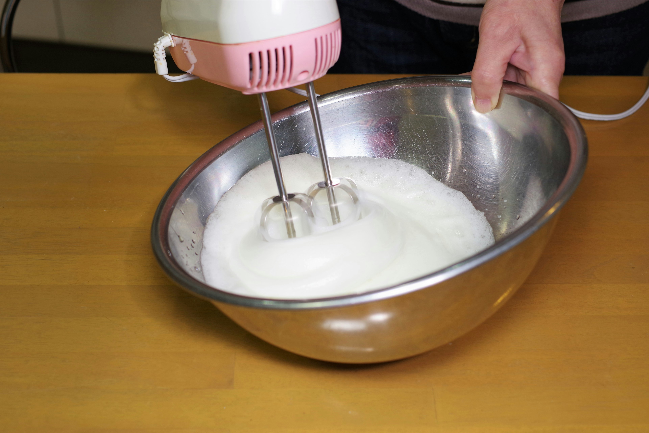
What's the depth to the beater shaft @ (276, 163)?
Approximately 512 millimeters.
